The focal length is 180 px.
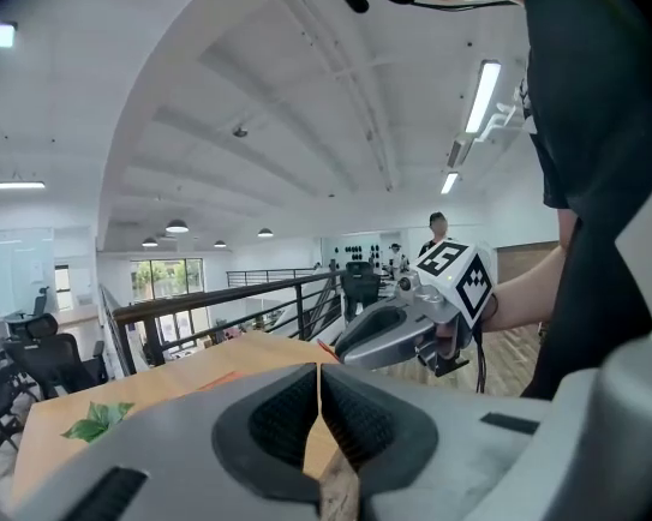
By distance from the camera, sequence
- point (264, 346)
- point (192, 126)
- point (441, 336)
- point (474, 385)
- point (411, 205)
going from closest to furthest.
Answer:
point (441, 336) → point (264, 346) → point (474, 385) → point (192, 126) → point (411, 205)

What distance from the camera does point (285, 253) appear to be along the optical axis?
6549 millimetres

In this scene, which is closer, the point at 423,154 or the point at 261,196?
the point at 423,154

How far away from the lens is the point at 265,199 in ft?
19.081

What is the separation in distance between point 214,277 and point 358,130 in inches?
261.81

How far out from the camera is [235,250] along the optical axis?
687.5cm

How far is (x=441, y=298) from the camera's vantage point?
17.4cm

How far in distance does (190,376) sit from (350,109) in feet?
11.854

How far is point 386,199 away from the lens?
5.648 meters

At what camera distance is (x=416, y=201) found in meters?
5.321

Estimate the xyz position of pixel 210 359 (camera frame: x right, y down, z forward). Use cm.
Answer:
(-53.8, 45.6, 68.3)

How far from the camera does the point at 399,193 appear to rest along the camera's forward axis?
5495 mm

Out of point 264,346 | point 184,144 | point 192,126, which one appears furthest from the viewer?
point 184,144

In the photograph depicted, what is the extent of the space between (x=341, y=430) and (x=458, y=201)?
645.5 centimetres

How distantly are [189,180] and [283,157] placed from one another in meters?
2.502

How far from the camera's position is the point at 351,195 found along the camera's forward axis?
5.932 metres

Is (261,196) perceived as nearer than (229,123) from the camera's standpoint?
No

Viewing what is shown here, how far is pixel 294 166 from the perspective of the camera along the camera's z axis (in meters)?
4.380

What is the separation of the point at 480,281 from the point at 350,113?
136.01 inches

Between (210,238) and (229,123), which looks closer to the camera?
(229,123)

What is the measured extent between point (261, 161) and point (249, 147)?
550mm

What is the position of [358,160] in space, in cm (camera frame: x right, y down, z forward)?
(79.6, -245.9, 415.9)

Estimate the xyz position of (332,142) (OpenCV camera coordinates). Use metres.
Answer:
(0.138, -2.473, 3.467)
